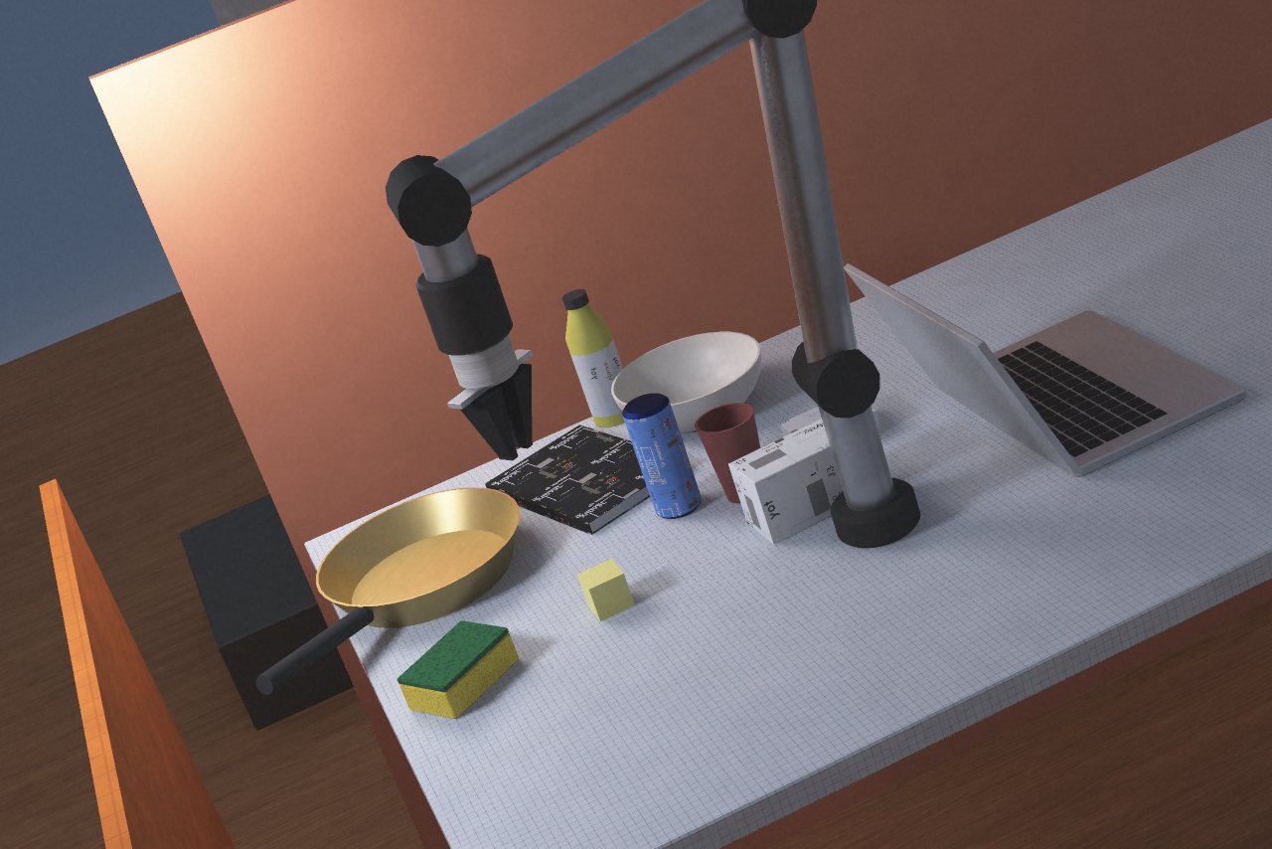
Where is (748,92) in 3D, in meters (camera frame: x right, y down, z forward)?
(0.153, -0.450, 2.743)

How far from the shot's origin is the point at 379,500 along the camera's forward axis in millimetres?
2757

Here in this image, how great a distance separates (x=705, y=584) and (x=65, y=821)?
2.229 m

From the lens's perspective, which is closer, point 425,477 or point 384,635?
point 384,635

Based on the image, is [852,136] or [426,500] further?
[852,136]

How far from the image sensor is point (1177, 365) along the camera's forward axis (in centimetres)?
215.4

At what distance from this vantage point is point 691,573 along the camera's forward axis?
2100mm

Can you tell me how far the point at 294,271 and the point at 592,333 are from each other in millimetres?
444

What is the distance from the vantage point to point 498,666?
2.025 m

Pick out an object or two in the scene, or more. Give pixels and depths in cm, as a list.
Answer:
- bowl (694, 374): 248.5 cm
- box (788, 483): 208.4 cm

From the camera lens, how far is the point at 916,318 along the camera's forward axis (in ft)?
6.849

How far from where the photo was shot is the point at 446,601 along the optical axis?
85.08 inches

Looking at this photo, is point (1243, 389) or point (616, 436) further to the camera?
point (616, 436)

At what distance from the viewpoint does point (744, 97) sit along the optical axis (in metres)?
2.744

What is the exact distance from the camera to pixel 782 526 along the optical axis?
82.55 inches

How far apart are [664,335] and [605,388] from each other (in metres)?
0.385

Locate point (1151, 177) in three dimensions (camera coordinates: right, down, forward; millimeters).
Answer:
(677, -325, 2653)

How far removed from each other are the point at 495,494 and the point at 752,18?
71.9 cm
